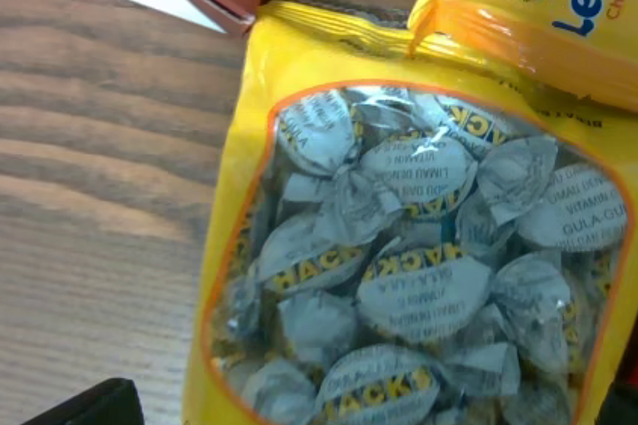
> Does moving the bag at x=443, y=203 to the image centre require increasing its x-coordinate?
no
> Compared with panning left, does panning the camera right carry more or less chance of the yellow packet at x=584, y=20 blocking the middle of the view?
more
